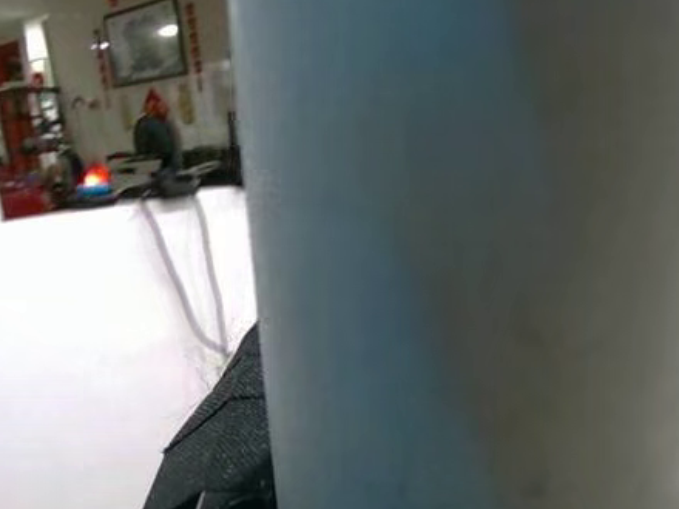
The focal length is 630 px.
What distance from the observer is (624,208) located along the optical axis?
0.046 m

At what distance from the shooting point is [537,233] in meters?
0.046

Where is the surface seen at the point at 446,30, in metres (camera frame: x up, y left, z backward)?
(0.016, -0.008, -0.043)

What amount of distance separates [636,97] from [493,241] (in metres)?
0.015

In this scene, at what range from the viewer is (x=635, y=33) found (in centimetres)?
4.2

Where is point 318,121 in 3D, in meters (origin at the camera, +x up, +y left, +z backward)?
(0.010, 0.001, -0.048)

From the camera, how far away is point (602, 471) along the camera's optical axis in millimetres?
53

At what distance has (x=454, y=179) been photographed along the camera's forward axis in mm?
46

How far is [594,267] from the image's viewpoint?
4.7 centimetres

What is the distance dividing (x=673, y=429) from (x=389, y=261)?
0.096 feet

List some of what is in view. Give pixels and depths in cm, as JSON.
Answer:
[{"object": "leg", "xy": [505, 246], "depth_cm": 4.7}]

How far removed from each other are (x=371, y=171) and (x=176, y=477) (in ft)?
0.135

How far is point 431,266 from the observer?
4.9 centimetres

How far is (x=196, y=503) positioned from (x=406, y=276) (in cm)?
3.3

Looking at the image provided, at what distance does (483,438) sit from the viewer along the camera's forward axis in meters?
0.053
